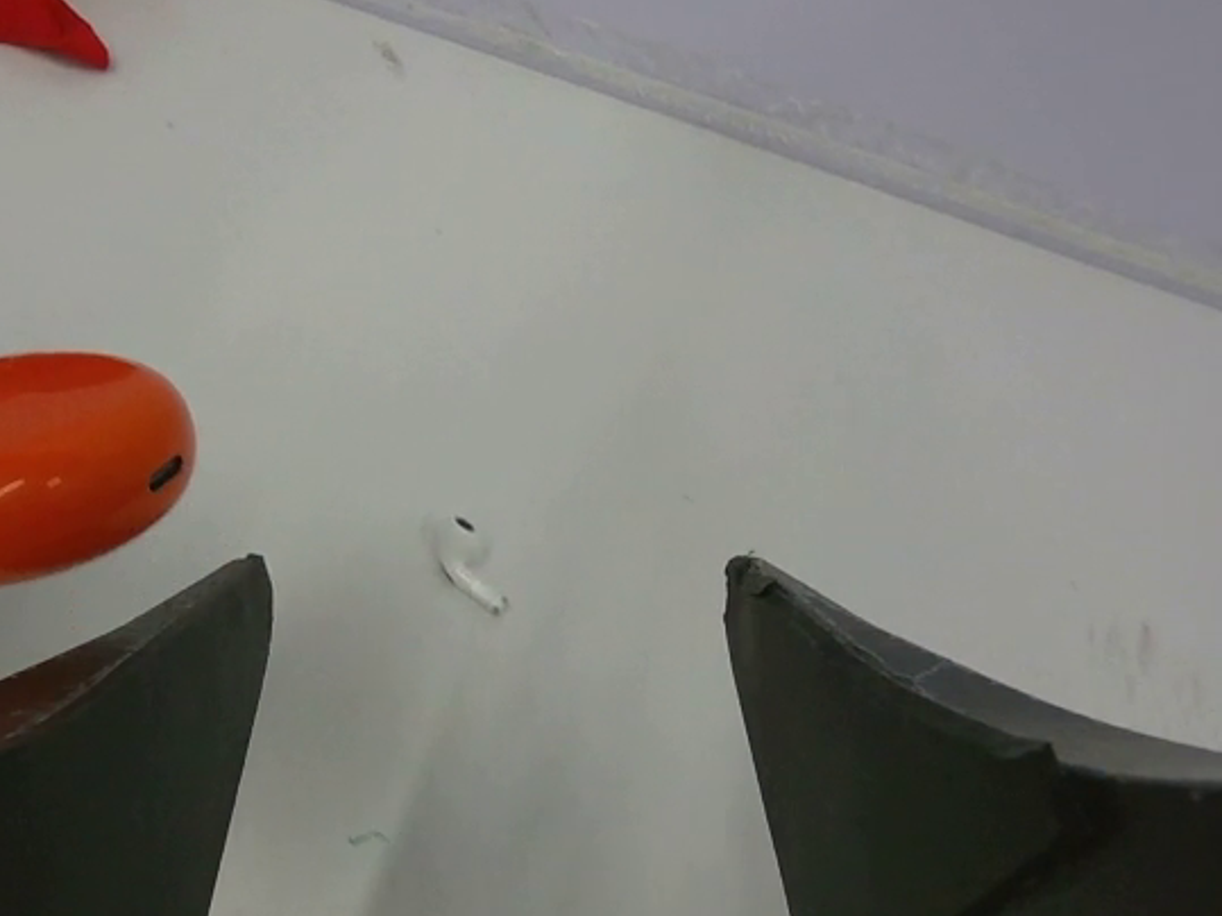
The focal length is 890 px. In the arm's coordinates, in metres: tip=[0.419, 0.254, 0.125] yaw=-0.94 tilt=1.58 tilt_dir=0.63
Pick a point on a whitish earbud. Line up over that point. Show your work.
Whitish earbud: pixel (465, 558)
Spot straight below the gripper: (428, 802)
Gap right in the picture ~ 0.007 m
Gap up in the picture ~ 0.074 m
Picture right, in the arm's axes = (cos(yaw), sin(yaw)) = (cos(-0.94), sin(-0.94)) = (0.590, -0.808)
Picture up, in the arm's axes = (-sin(yaw), cos(yaw)) = (0.808, 0.590)
Move = gap right * picture right + gap up * picture up = 0.007 * (0.590, -0.808) + 0.074 * (0.808, 0.590) = (0.064, 0.038) m
Goal = tip + move = (0.419, 0.254) + (0.064, 0.038) = (0.483, 0.292) m
Distance to move = sqrt(0.064**2 + 0.038**2) = 0.074 m
Lined up before the move (within 0.02 m)? 0.074 >= 0.02, so no
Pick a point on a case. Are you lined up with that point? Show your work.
Case: pixel (3, 468)
Spot straight below the gripper: (428, 802)
Gap right in the picture ~ -0.068 m
Gap up in the picture ~ -0.011 m (as if seen from straight overhead; perspective puts the point's pixel above the landing spot)
Picture right, in the arm's axes = (cos(yaw), sin(yaw)) = (cos(-0.94), sin(-0.94)) = (0.590, -0.808)
Picture up, in the arm's axes = (-sin(yaw), cos(yaw)) = (0.808, 0.590)
Move = gap right * picture right + gap up * picture up = -0.068 * (0.590, -0.808) + (-0.011) * (0.808, 0.590) = (-0.049, 0.048) m
Goal = tip + move = (0.419, 0.254) + (-0.049, 0.048) = (0.370, 0.302) m
Distance to move = sqrt((-0.049)**2 + 0.048**2) = 0.069 m
Lined up (within 0.02 m)? 0.069 >= 0.02, so no
